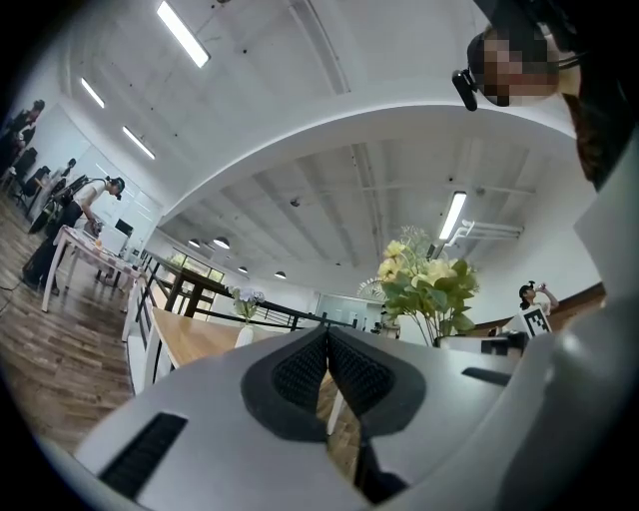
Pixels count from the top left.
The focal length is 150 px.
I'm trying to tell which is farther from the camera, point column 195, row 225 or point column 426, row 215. Point column 195, row 225
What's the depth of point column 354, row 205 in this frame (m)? Approximately 3.30 m
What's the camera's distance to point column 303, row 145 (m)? Approximately 1.05 m
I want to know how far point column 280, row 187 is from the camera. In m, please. Approximately 3.38 m
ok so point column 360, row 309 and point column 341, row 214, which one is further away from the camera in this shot Point column 360, row 309
